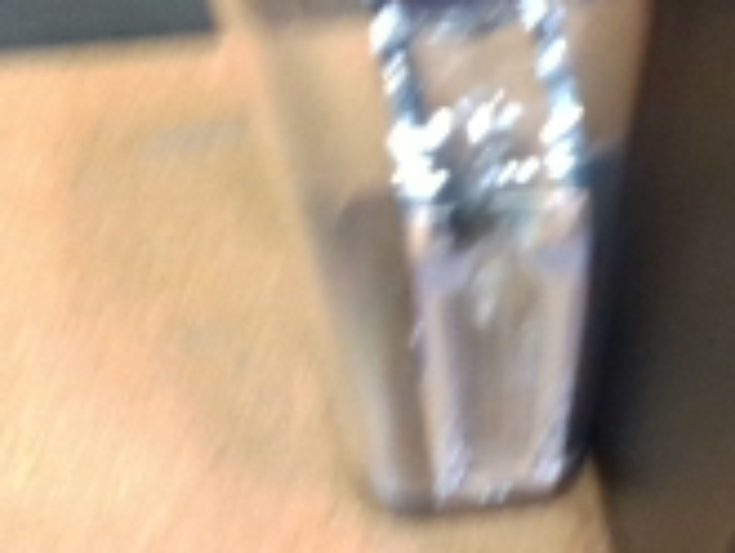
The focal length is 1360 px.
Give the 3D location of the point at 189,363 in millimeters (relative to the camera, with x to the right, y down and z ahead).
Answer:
(-62, 30, 484)

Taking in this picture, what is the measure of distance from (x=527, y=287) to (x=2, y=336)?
1.052 ft

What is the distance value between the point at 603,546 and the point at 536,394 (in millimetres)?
211

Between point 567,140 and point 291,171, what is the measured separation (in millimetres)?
77

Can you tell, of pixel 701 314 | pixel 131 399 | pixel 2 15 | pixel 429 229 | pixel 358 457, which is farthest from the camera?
pixel 2 15

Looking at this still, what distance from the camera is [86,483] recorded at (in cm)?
46.5

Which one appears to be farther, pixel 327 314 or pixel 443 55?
pixel 327 314

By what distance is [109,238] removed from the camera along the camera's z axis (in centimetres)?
51.0

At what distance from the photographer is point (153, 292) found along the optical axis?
1.633 ft

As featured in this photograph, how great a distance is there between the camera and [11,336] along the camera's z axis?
19.41 inches

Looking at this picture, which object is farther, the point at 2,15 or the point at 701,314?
the point at 2,15

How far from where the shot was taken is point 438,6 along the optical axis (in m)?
0.205

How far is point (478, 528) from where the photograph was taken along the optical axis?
448mm

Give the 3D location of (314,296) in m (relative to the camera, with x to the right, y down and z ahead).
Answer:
(-0.012, 0.005, 0.310)

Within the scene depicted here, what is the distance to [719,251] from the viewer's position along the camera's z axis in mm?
240

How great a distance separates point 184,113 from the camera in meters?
0.535

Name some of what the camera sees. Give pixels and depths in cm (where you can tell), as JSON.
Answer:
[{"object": "clear plastic tank", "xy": [478, 220]}, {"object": "wooden table", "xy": [42, 466], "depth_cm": 47.0}]
